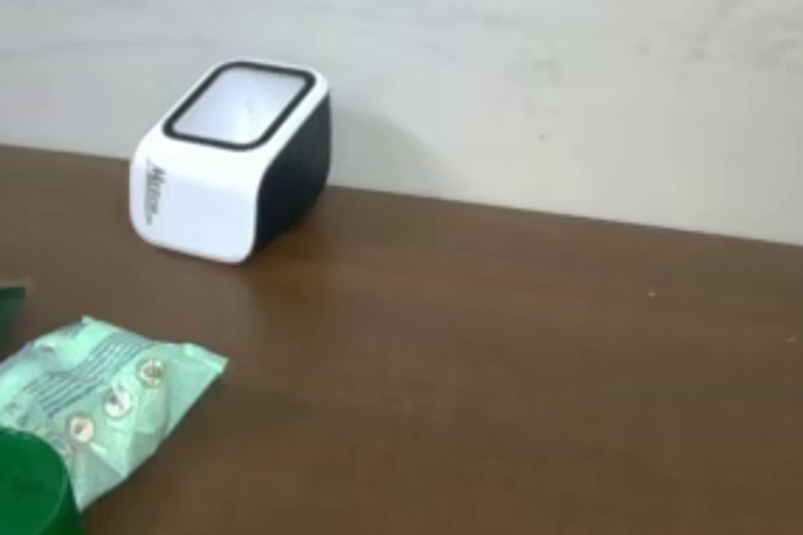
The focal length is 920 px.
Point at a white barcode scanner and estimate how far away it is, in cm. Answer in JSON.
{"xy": [235, 156], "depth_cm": 52.7}
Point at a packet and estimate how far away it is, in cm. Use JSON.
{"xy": [97, 389], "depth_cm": 35.3}
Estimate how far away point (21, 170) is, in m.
0.667
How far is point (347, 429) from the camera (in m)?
0.411
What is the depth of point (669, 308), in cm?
52.0
